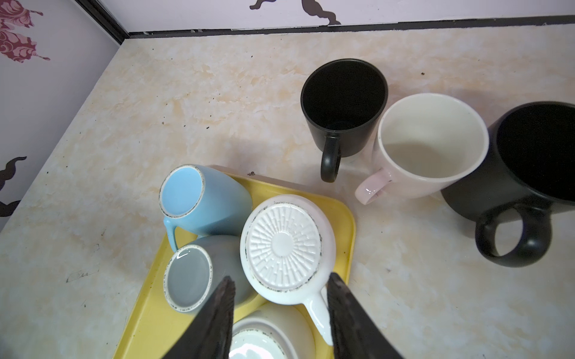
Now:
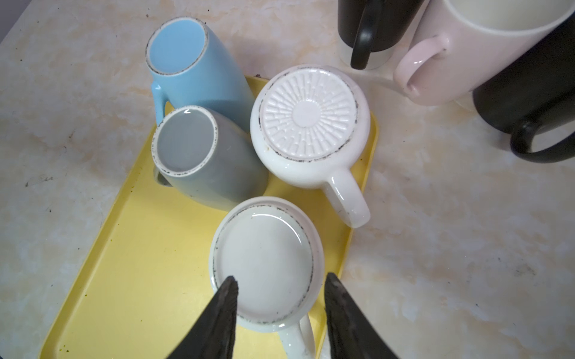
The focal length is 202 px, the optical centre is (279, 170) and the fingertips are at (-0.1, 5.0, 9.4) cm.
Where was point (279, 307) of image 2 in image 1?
out of view
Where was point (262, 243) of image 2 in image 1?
out of view
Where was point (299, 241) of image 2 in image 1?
out of view
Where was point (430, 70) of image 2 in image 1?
[388, 185]
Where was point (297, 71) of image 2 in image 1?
[274, 206]
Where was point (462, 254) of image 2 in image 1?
[447, 349]
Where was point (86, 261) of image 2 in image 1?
[115, 356]
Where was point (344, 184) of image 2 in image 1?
[316, 306]
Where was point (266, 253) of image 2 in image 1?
out of view
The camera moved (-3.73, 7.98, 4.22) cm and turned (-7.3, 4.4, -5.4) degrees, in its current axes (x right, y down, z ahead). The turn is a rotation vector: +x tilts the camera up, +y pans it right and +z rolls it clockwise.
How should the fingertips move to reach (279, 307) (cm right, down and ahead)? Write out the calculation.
In image 1: out of view, so can't triangulate
Estimated depth ≈ 12.8 cm
Right of the camera ≈ 0.0 cm
Down from the camera ≈ 8.2 cm
From the fingertips = (right, down, depth) − fingertips = (0.0, 8.2, 12.8) − (-0.1, 5.0, 9.4) = (0.1, 3.2, 3.4) cm
Is that point where the fingertips would close? no
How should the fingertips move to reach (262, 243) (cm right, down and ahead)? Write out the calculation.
In image 1: out of view, so can't triangulate
Estimated depth ≈ 14.0 cm
Right of the camera ≈ -1.2 cm
Down from the camera ≈ 4.7 cm
From the fingertips = (right, down, depth) − fingertips = (-1.2, 4.7, 14.0) − (-0.1, 5.0, 9.4) = (-1.1, -0.3, 4.6) cm
Is that point where the fingertips would close? no
